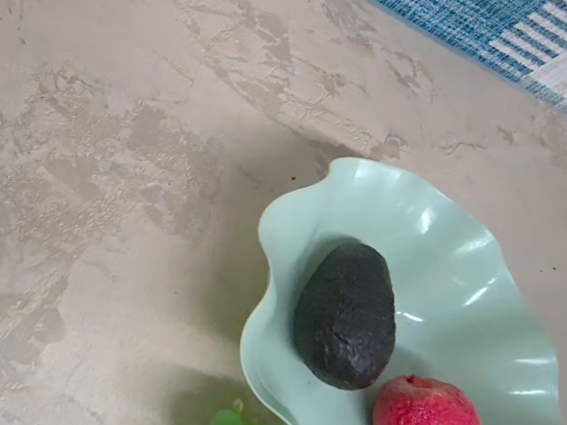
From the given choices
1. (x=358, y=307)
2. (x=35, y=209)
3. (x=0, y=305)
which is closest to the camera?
(x=0, y=305)

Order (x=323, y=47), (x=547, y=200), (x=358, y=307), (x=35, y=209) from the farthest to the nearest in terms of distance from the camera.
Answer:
(x=547, y=200)
(x=323, y=47)
(x=358, y=307)
(x=35, y=209)

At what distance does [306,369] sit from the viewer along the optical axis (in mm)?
358

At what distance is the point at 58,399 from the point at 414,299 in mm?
266

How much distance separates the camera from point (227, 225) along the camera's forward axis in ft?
1.186

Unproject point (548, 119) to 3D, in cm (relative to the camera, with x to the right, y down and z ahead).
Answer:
(26.8, -9.6, 68.1)

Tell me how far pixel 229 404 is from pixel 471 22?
1.625 ft

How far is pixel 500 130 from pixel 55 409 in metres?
0.516

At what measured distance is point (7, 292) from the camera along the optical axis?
0.827 ft

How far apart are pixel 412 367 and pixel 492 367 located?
0.154ft

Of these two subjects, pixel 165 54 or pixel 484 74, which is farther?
pixel 484 74

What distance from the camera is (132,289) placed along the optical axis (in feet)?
0.985

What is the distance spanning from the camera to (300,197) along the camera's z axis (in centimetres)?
32.5

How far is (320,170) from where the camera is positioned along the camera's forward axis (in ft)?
1.441

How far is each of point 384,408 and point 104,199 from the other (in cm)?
20.9

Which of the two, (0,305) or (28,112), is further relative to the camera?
(28,112)

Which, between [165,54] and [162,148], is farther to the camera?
[165,54]

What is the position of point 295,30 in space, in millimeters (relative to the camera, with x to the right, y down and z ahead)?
(6, -151, 482)

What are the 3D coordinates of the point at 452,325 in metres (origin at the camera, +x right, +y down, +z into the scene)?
(0.109, 0.073, 0.421)

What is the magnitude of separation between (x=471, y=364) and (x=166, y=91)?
0.274 meters

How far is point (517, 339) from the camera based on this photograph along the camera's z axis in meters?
0.412

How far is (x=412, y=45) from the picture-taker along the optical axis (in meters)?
0.582

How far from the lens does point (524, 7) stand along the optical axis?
63.3 cm
